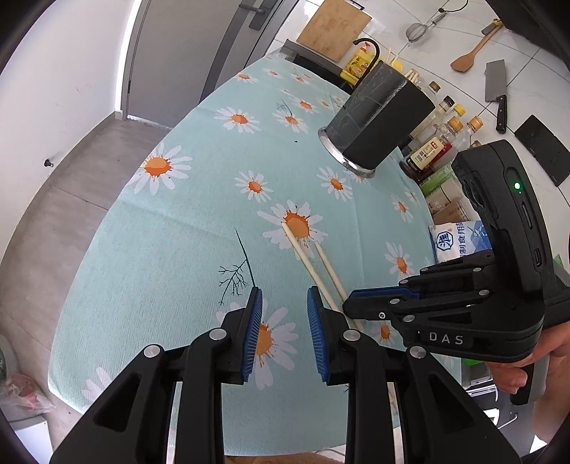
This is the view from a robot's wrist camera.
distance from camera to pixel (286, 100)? about 35 cm
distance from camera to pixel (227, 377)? about 6 cm
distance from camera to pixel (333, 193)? about 25 cm
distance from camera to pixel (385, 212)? about 30 cm
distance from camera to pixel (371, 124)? about 26 cm
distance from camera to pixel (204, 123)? about 21 cm
